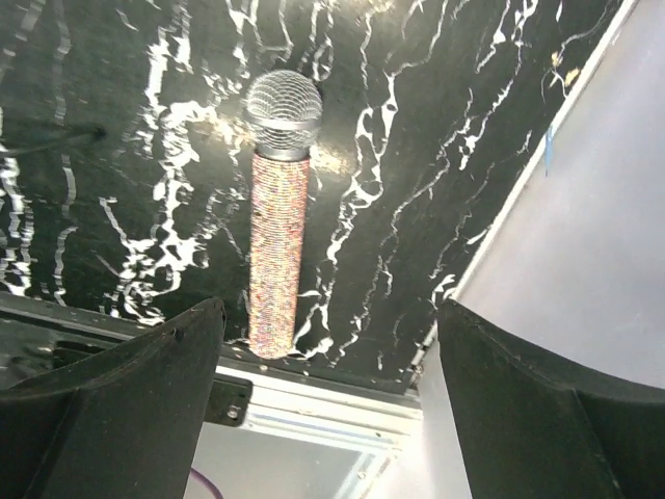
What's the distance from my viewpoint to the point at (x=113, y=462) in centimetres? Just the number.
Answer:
7.5
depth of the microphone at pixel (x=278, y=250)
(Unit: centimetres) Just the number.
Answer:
30.6
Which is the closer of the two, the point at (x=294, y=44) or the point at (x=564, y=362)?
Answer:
point at (x=564, y=362)
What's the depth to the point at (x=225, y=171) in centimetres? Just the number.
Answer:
31.2
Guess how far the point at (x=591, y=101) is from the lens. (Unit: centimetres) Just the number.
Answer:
29.0
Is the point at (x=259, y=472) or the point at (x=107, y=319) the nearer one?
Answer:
point at (x=107, y=319)
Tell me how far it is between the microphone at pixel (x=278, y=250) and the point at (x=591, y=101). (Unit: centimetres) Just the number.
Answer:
25.1
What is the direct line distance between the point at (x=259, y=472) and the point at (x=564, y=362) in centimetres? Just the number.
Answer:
52.0
